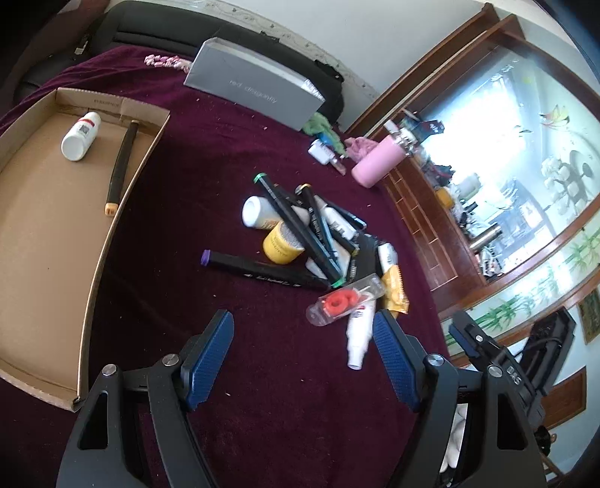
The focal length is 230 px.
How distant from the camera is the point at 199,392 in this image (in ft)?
0.208

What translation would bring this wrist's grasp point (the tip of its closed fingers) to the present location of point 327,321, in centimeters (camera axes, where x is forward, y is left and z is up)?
(10.1, -2.8, -3.5)

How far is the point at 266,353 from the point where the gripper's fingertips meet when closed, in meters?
0.075

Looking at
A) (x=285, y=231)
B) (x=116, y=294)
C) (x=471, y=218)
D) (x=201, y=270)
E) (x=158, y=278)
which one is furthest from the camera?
(x=471, y=218)

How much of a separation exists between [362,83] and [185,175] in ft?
5.926

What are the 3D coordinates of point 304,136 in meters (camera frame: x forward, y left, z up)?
(0.473, -0.007, 0.267)

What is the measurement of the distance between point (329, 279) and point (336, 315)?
1.59 inches

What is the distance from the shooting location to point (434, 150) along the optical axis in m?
1.102

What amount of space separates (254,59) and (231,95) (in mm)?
184

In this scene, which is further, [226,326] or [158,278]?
[158,278]

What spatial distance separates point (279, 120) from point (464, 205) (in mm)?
995

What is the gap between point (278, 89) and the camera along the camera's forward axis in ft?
1.197

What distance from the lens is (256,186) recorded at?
28.5 cm

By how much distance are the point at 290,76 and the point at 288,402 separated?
663 millimetres

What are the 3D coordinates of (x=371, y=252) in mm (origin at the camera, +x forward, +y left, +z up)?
(316, -101, 3)

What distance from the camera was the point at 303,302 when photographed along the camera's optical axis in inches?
9.25

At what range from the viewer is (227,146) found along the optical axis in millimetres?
290

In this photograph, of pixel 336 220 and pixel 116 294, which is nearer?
pixel 116 294

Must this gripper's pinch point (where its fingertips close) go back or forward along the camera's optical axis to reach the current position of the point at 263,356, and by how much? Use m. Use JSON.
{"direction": "forward", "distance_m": 0.046}

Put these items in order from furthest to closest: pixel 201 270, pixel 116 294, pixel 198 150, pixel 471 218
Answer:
1. pixel 471 218
2. pixel 198 150
3. pixel 201 270
4. pixel 116 294

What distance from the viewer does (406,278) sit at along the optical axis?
1.379ft

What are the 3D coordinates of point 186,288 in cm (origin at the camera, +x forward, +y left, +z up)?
(16.6, 9.2, -2.8)

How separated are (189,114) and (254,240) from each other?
0.239 meters

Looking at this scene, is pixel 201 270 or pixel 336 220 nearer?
pixel 201 270

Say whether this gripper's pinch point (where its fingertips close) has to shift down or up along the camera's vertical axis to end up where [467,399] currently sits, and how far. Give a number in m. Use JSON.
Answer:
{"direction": "down", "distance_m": 0.020}

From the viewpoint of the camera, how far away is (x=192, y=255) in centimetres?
18.5

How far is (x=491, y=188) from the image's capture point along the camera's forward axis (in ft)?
2.754
